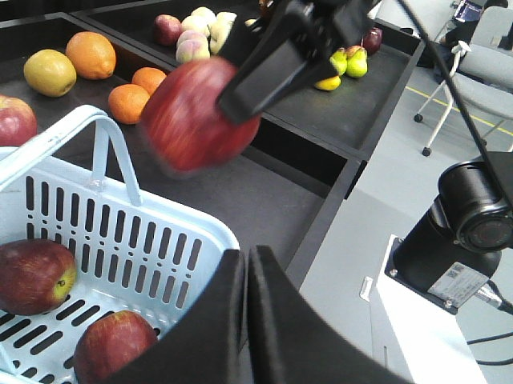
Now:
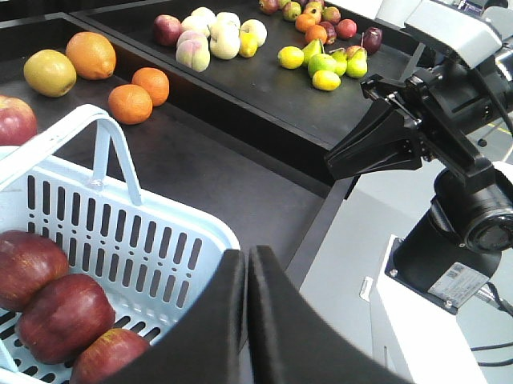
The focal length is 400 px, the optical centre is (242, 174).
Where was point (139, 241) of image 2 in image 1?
[138, 241]
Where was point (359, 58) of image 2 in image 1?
[359, 58]
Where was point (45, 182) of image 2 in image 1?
[43, 183]
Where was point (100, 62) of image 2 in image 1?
[100, 61]
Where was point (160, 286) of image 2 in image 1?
[160, 286]
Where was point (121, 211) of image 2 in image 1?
[120, 212]
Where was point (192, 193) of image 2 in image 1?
[192, 193]
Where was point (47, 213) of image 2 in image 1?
[46, 214]
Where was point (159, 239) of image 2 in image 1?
[159, 240]
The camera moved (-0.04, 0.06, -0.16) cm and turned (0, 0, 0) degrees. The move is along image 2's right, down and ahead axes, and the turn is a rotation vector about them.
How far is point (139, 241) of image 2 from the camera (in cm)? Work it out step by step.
Same point in image 1: (138, 241)
Lens distortion: small
Without the rotation = (138, 241) rotated by (0, 0, 0) degrees = (138, 241)
Disparity in x = 138 - 139 = -1 px, too small to triangulate
Estimated depth ≈ 42.9 cm
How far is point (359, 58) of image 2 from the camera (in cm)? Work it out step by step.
Same point in image 1: (359, 58)
Lens distortion: small
Without the rotation = (359, 58) rotated by (0, 0, 0) degrees = (359, 58)
Disparity in x = 359 - 359 = 0 px, too small to triangulate
Estimated depth ≈ 125.6 cm
